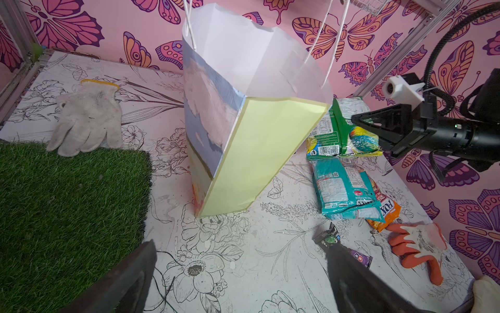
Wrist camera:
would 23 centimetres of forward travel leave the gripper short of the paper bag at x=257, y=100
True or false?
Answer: false
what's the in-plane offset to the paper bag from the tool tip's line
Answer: right 2.0 centimetres and up 5.4 centimetres
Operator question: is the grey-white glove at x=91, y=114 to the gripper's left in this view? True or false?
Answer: true
